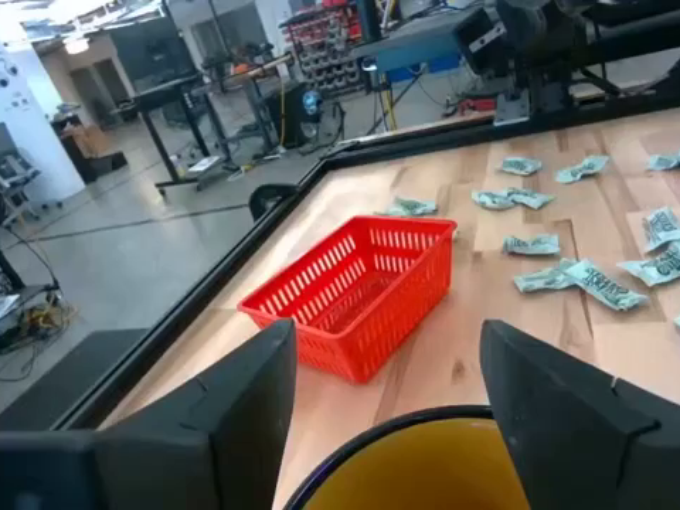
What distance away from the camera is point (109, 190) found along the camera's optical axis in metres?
3.75

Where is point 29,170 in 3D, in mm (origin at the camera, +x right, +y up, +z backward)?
(-2495, 677, -3707)

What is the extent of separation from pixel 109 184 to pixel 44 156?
0.57 m

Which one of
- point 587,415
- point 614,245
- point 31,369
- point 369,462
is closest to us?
point 587,415

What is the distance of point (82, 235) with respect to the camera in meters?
3.10

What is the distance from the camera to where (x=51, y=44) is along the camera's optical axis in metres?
4.00

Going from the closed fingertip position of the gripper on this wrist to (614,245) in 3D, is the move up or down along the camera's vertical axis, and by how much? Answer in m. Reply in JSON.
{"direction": "up", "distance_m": 0.028}

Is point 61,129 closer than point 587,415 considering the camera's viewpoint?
No

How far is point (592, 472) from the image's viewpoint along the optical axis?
6.5 cm

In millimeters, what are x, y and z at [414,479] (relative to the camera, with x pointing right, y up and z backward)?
(29, -87, -176)

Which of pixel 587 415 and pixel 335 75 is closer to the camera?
pixel 587 415

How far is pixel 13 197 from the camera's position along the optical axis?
365.4 cm

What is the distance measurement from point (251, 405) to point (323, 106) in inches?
147.20

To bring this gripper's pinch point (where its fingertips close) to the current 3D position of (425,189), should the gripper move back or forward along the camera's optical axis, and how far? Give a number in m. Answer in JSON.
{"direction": "forward", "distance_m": 0.476}

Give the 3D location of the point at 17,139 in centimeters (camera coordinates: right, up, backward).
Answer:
(-260.8, 93.5, -373.8)

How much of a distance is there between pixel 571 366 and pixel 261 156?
337.4cm

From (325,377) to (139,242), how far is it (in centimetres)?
258.2

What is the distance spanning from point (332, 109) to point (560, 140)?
3175 mm

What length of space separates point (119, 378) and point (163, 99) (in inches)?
139.31

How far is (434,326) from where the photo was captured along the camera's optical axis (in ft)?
1.17

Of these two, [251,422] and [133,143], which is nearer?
[251,422]

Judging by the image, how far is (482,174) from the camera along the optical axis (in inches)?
22.55

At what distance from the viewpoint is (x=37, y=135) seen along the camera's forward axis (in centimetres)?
381.6

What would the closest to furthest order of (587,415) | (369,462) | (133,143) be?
(587,415), (369,462), (133,143)

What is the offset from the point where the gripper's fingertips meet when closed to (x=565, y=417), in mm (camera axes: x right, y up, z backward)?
(24, -6, 38)

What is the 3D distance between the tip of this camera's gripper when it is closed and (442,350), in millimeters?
235

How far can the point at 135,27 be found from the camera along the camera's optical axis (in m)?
3.41
